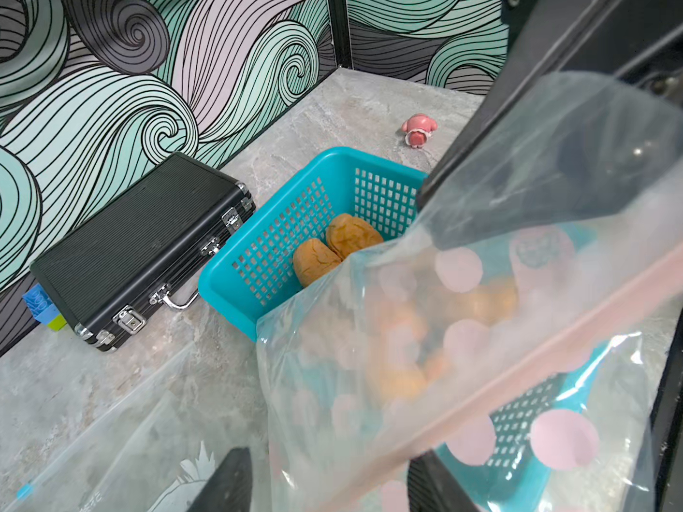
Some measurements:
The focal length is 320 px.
Question: Say the depth of pixel x=159, y=411.
A. 795 mm B. 385 mm
Answer: B.

Question: Measured from the camera, is pixel x=387, y=220 farther than pixel x=660, y=411?
A. Yes B. No
Answer: A.

Question: How far away from the viewer does pixel x=187, y=373 sit?
A. 408 mm B. 240 mm
Answer: A.

Question: What's the depth of pixel x=69, y=376 in this frame?
A. 253 mm B. 87 mm C. 432 mm D. 149 mm
Answer: C.

Question: Estimate, in the real 3D scene, the distance from pixel x=25, y=55 to pixel x=108, y=406.
A. 627 mm B. 440 mm C. 892 mm D. 309 mm
Answer: B.

